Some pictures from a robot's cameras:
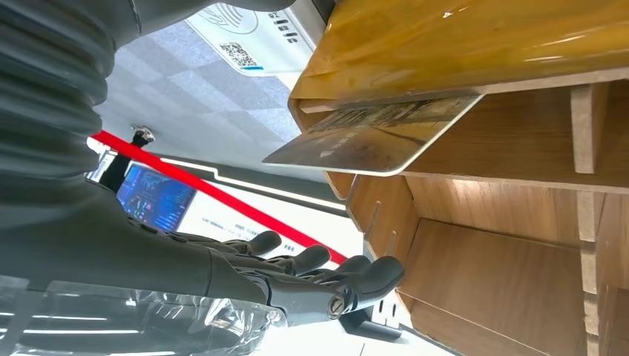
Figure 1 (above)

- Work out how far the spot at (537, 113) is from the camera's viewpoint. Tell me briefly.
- Somewhere near 10.0 centimeters.
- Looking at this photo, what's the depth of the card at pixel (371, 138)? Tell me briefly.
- I'd say 8.5 centimeters.
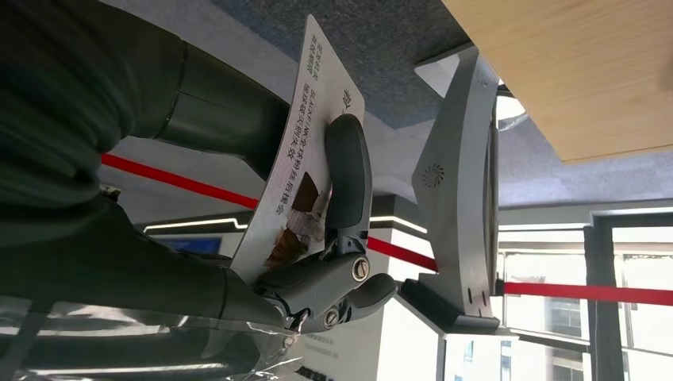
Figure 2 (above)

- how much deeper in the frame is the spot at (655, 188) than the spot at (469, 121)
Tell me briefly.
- My estimate is 112.0 centimeters.
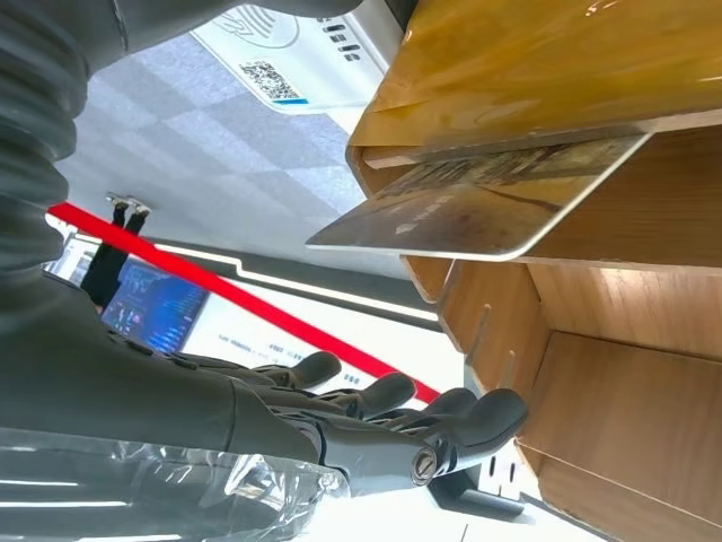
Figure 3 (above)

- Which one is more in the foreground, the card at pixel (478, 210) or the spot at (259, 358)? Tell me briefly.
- The closer one is the card at pixel (478, 210).
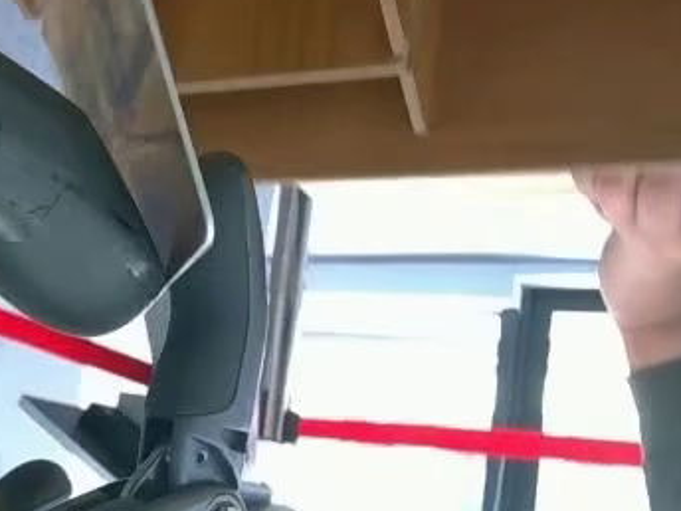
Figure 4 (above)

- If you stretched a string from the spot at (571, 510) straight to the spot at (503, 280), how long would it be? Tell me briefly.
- ~93.0 centimeters
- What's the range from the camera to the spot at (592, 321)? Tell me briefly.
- Roughly 364.4 centimeters.
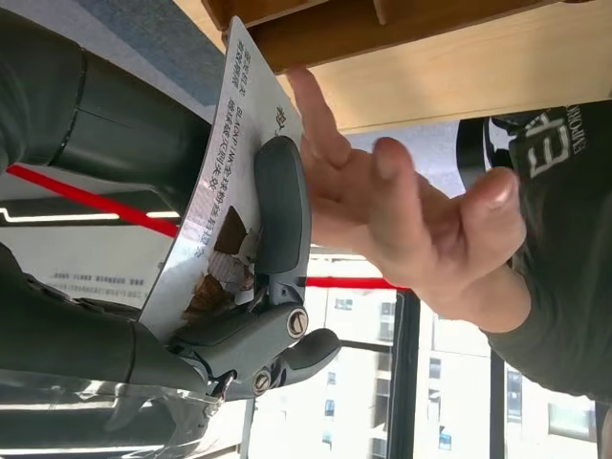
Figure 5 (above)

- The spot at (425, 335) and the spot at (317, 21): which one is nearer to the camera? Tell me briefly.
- The spot at (317, 21), I think.
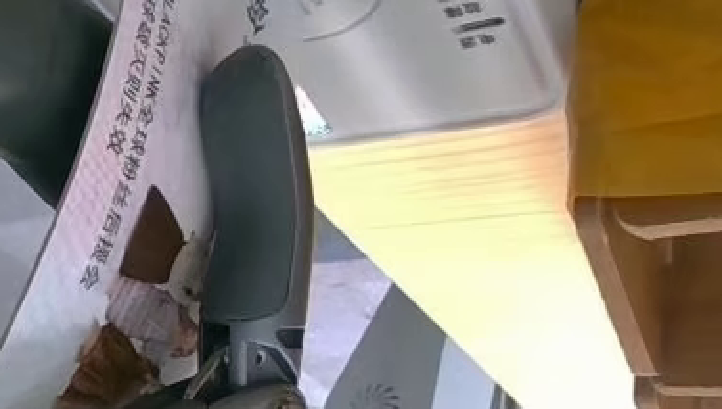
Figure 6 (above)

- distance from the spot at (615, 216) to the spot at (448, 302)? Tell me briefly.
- Looks like 18.8 centimeters.
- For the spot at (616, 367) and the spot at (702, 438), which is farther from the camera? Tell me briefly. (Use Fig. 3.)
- The spot at (616, 367), I'd say.
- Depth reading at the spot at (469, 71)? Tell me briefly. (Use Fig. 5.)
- Looks like 47.3 centimeters.
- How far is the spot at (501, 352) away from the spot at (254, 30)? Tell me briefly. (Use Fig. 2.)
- The distance is about 323.3 centimeters.
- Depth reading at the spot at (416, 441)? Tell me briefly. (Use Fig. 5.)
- Around 314.0 centimeters.
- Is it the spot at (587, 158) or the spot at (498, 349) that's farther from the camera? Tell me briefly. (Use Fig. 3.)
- The spot at (498, 349), I'd say.
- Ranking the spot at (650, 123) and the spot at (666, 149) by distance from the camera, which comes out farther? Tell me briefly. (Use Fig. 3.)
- That's the spot at (666, 149).
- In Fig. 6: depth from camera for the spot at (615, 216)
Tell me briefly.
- Its depth is about 11.8 centimeters.
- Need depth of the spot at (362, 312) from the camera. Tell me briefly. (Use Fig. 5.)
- Its depth is about 353.7 centimeters.
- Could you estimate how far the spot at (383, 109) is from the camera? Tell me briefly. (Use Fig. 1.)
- Somewhere near 10.5 centimeters.
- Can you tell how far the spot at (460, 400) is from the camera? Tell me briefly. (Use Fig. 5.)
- The camera is 313.7 centimeters from the spot at (460, 400).
